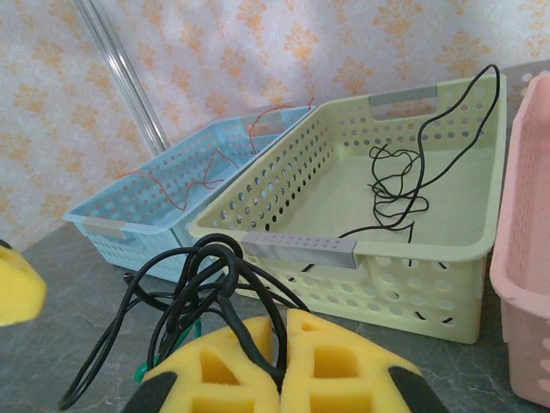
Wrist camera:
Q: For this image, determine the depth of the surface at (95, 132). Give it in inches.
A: 27.5 inches
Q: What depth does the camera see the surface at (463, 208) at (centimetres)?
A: 30.5 centimetres
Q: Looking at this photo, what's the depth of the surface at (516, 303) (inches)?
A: 5.0 inches
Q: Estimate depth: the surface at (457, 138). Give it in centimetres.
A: 39.1 centimetres
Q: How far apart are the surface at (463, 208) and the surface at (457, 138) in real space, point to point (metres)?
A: 0.125 metres
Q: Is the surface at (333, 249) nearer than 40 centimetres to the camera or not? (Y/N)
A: Y
